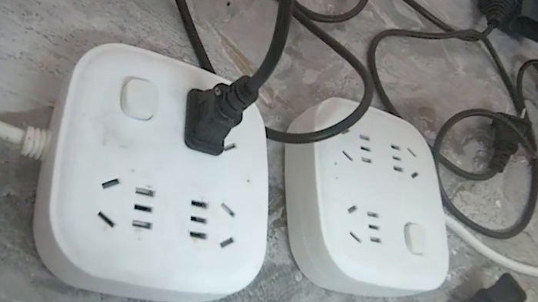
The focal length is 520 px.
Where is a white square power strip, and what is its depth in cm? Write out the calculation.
Pixel: (152, 213)
Edges: (137, 297), (180, 62)
Apparent span = sqrt((180 - 137)**2 + (297 - 62)**2) = 239 px
True span ~ 9.7 cm
Distance = focal length * true span / apparent span = 520 * 9.7 / 239 = 21.1 cm
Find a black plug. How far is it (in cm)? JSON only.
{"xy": [214, 106], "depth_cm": 21.4}
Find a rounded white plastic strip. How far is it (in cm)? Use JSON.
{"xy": [28, 139], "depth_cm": 19.8}
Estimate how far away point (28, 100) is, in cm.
22.6
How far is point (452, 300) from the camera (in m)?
0.326
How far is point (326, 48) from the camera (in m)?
0.347
